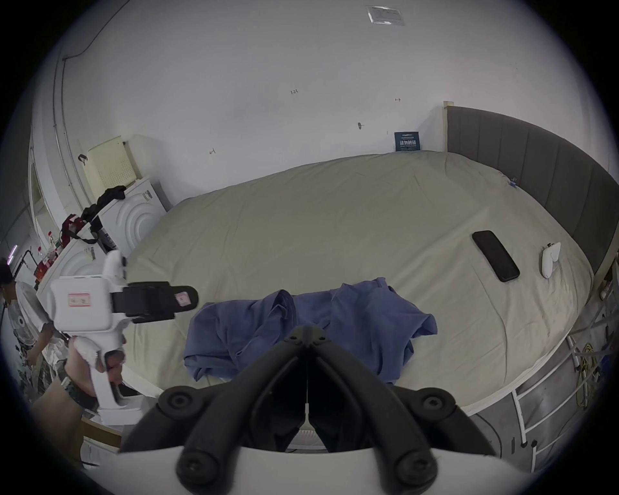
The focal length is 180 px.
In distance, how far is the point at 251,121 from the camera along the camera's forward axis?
914 millimetres

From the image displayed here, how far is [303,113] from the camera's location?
2.915 ft

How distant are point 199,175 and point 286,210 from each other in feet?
3.321

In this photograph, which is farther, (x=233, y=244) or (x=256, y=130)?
(x=256, y=130)

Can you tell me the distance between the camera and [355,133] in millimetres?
950

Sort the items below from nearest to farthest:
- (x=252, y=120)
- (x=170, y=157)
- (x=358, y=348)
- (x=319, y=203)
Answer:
(x=358, y=348)
(x=319, y=203)
(x=252, y=120)
(x=170, y=157)

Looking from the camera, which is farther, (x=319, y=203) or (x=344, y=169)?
(x=344, y=169)

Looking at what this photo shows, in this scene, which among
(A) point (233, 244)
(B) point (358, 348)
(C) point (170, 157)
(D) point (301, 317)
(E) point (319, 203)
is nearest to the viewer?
(B) point (358, 348)

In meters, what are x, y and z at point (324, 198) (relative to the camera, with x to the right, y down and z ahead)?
(0.050, -0.167, 0.600)

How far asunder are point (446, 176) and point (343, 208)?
463 mm

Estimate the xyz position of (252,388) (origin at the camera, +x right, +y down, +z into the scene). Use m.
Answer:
(-0.020, 0.049, 0.050)

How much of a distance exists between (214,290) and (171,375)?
220 millimetres

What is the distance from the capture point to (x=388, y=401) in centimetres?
4.1

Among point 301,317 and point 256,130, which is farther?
point 256,130

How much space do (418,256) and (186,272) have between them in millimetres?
603

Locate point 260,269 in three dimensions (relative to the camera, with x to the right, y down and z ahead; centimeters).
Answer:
(-11.1, 4.8, 40.4)

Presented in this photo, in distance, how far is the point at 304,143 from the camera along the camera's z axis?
3.300 ft

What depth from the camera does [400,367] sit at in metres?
0.142

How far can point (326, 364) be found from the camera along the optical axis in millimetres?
68

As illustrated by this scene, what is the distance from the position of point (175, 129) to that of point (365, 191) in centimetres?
135.3

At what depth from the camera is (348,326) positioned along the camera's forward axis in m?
0.210

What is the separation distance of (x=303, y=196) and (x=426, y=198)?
41.6cm

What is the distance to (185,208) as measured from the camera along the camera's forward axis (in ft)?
3.227
